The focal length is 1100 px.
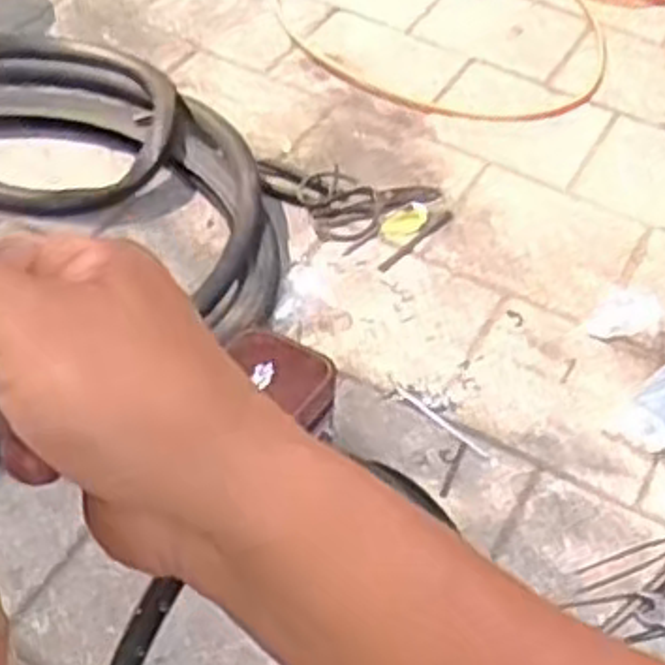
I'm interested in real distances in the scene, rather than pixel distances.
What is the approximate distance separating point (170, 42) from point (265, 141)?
0.250 m

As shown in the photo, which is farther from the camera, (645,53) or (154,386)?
(645,53)

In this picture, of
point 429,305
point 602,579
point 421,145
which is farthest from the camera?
point 421,145

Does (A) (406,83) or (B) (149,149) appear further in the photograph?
(A) (406,83)

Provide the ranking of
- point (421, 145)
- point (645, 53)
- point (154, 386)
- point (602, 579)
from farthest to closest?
point (645, 53)
point (421, 145)
point (602, 579)
point (154, 386)

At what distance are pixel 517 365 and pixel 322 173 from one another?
1.295ft

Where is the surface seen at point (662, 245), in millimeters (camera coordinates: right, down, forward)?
(433, -113, 1490)

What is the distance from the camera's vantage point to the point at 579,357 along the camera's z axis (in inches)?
52.25

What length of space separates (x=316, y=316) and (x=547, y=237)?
35.9cm

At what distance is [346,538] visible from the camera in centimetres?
29.7

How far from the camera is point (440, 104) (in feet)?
5.397

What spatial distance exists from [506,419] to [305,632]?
0.983 meters

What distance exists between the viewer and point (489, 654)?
0.291m

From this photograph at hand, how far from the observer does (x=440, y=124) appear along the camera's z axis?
161.2 cm

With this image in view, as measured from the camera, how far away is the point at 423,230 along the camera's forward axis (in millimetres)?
1459

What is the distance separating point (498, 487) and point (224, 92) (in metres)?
0.726

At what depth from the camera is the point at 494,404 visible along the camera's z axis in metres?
1.282

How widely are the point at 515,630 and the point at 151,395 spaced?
0.118 m

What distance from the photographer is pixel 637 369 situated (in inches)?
51.44

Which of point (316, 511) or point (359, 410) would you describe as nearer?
point (316, 511)

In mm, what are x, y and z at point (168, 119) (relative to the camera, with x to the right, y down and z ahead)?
(-215, -276, 1456)

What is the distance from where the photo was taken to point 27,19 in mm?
1643

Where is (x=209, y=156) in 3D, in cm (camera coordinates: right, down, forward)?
(-16.0, -22.6, 144.3)
